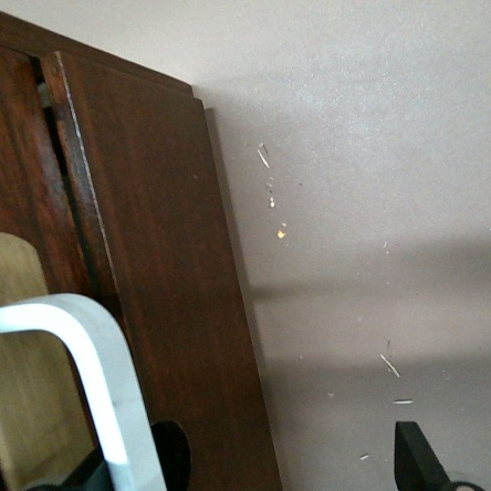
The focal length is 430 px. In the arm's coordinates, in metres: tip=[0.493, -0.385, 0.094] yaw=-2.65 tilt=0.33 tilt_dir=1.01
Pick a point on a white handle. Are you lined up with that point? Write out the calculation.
White handle: pixel (105, 397)
Spot straight below the gripper: (328, 331)
Offset right in the picture ~ -0.028 m
Offset up in the picture ~ 0.040 m (as if seen from straight overhead; perspective puts the point's pixel below the landing spot)
Picture right, in the arm's axes = (cos(yaw), sin(yaw)) = (cos(-2.65), sin(-2.65)) = (-0.882, -0.472)
Picture up, in the arm's axes = (-sin(yaw), cos(yaw)) = (0.472, -0.882)
Move = offset right * picture right + offset up * picture up = -0.028 * (-0.882, -0.472) + 0.040 * (0.472, -0.882) = (0.044, -0.022) m
Target = tip + move = (0.493, -0.385) + (0.044, -0.022) = (0.537, -0.407) m
Distance to move = sqrt(0.044**2 + (-0.022)**2) = 0.049 m
Lined up (within 0.02 m)? 0.049 >= 0.02, so no
